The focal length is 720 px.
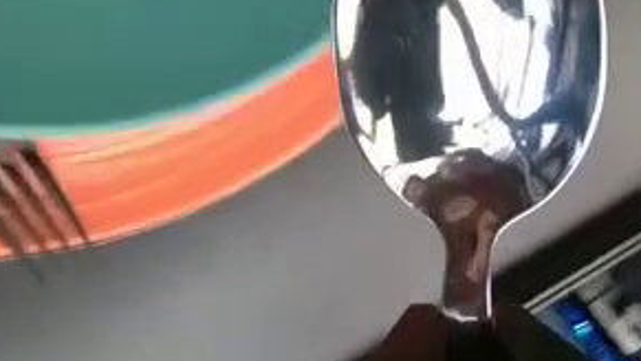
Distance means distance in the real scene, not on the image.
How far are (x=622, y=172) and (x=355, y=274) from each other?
18.0cm

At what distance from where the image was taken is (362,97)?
0.104 metres

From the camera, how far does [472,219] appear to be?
0.338ft

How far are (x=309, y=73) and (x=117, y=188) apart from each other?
71mm

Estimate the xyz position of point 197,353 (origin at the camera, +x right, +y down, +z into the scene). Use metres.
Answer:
(-0.063, 0.090, 0.374)

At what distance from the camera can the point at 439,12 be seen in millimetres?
102

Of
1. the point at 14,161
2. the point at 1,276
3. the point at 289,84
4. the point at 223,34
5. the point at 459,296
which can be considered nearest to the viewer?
the point at 459,296

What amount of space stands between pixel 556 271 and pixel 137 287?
0.787 feet

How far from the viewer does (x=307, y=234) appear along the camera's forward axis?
34.1 cm

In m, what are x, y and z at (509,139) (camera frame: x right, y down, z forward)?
(0.028, -0.006, 0.104)

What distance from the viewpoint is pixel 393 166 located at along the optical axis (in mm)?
105

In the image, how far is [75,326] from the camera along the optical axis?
0.319 meters

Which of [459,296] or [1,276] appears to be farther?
[1,276]

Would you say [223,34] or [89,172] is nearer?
[223,34]

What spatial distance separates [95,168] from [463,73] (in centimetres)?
15.4

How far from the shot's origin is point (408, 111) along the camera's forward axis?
10.4 cm

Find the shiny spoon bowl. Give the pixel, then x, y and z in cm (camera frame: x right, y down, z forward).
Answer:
(472, 1), at (2.2, -2.6, 10.1)

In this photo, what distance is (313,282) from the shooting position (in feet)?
1.223
